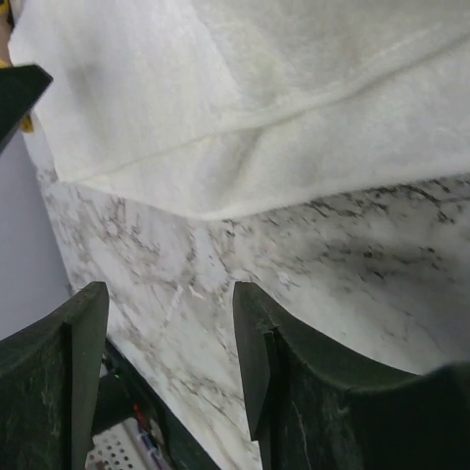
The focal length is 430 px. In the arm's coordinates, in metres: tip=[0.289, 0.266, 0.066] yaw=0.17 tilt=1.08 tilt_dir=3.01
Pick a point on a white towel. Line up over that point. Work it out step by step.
White towel: at (229, 108)
Going straight down, the gripper lands at: (288, 245)
Offset right in the picture ≈ -0.041 m
Offset up in the picture ≈ 0.046 m
Picture right, in the arm's axes = (cos(yaw), sin(yaw)) = (cos(0.17), sin(0.17)) = (0.986, 0.169)
Picture up, in the arm's axes = (-sin(yaw), cos(yaw)) = (-0.169, 0.986)
Move = offset right × picture right + offset up × picture up = -0.041 × (0.986, 0.169) + 0.046 × (-0.169, 0.986) = (-0.048, 0.038) m
Goal = tip + move = (0.289, 0.266) + (-0.048, 0.038) = (0.241, 0.304) m
Distance to move = √((-0.048)² + 0.038²) = 0.061 m
Lined up already (within 0.02 m)? 0.061 ≥ 0.02, so no
